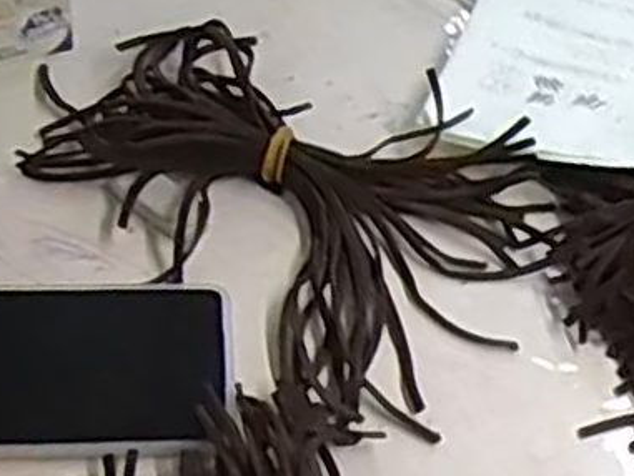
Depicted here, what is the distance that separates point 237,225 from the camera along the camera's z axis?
0.484 metres

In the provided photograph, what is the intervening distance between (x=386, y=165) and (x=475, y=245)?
55 mm

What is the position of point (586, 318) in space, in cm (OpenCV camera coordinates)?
(11.6, 3.5, 46.0)

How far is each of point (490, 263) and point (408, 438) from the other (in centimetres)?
10.0

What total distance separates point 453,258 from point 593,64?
5.78 inches

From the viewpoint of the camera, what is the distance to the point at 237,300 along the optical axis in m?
0.453

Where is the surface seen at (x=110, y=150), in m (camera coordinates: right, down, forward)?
(-0.093, -0.039, 0.482)

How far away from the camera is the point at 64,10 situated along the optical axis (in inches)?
20.87

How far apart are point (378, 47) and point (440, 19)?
0.049 m

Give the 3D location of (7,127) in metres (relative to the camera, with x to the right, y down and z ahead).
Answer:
(-0.149, -0.053, 0.512)

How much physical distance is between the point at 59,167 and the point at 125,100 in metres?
0.045

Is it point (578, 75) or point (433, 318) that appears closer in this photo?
point (433, 318)

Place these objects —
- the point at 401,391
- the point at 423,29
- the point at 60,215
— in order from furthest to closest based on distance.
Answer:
the point at 423,29 > the point at 60,215 > the point at 401,391

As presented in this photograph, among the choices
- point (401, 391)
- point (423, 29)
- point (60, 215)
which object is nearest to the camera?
point (401, 391)

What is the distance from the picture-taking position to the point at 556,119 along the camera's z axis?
0.525m

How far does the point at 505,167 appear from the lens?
504 millimetres

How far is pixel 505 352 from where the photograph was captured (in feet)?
1.506

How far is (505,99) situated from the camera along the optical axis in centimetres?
53.7

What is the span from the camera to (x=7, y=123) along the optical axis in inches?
20.18

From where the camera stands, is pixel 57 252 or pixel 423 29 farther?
pixel 423 29

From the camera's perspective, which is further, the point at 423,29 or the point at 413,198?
the point at 423,29

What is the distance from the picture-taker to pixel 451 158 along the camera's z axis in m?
0.508

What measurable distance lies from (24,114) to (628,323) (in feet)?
0.972
